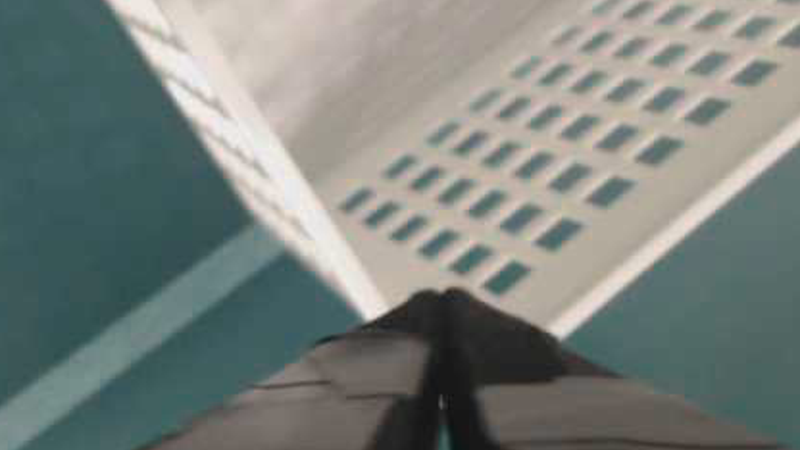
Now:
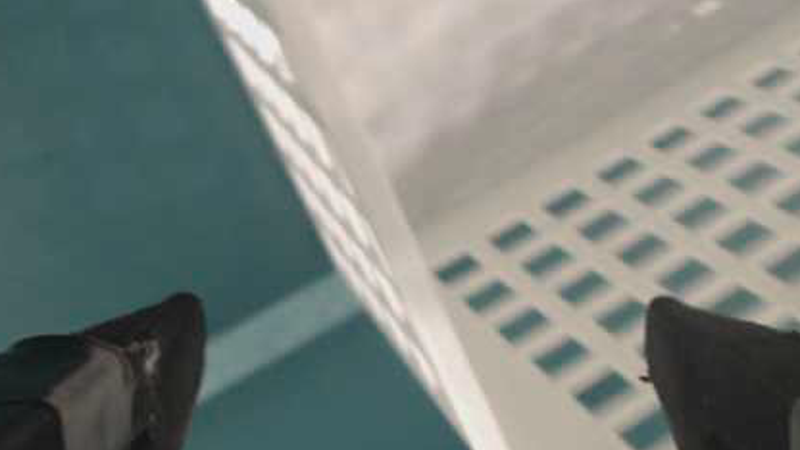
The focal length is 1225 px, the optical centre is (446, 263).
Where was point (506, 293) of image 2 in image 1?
[396, 209]
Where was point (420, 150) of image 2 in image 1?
[313, 107]
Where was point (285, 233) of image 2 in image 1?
[207, 191]
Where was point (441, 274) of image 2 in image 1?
[343, 206]
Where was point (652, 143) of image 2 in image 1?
[512, 73]
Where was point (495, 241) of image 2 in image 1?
[385, 174]
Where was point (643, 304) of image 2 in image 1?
[501, 194]
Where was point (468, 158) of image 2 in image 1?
[356, 110]
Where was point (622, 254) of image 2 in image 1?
[486, 162]
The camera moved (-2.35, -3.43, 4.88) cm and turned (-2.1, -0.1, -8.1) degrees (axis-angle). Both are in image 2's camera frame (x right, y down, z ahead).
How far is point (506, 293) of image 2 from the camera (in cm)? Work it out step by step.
Match in image 1: (396, 209)
Lens distortion: small
With the camera's turn undone = (396, 209) rotated by (2.1, 0.1, 8.1) degrees = (409, 158)
Shift in y = 158 - 293 = -135 px
Pixels from centre = 158 - 263 = -105 px
Depth = (focal length * move down - pixels from centre * move ahead) / shift = (1225 * (-3.43) - (-105) * 4.88) / (-135) = (-4201.75 - (-512.4)) / (-135) = -3689.35 / (-135) = 27.3 cm
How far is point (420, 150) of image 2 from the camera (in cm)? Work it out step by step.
Match in image 1: (313, 107)
Lens distortion: small
With the camera's turn undone = (313, 107) rotated by (2.1, 0.1, 8.1) degrees = (341, 44)
Shift in y = 44 - 150 = -106 px
Pixels from centre = 44 - 263 = -219 px
Depth = (focal length * move down - pixels from centre * move ahead) / shift = (1225 * (-3.43) - (-219) * 4.88) / (-106) = (-4201.75 - (-1068.72)) / (-106) = -3133.03 / (-106) = 29.6 cm
